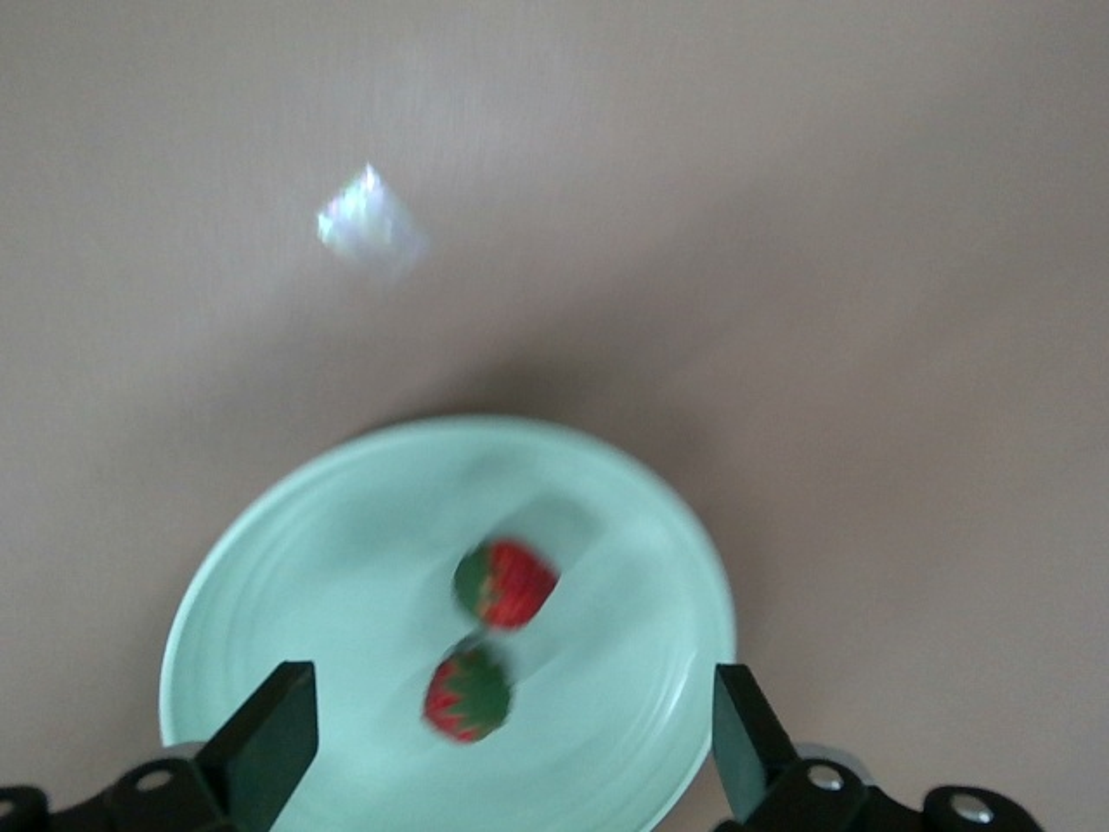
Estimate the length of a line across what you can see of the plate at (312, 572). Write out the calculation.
True size ≈ 19.0 cm
Edge pixels: (174, 624), (733, 624)
Size in pixels = 733 - 174 = 559 px
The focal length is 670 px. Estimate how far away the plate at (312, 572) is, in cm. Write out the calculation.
Distance = focal length * true size / size in pixels = 670 * 19.0 / 559 = 22.8 cm
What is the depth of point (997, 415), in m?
0.28
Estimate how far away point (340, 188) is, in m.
0.21
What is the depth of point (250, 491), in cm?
22.7
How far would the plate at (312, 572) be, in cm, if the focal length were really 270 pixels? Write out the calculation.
Distance = focal length * true size / size in pixels = 270 * 19.0 / 559 = 9.2 cm
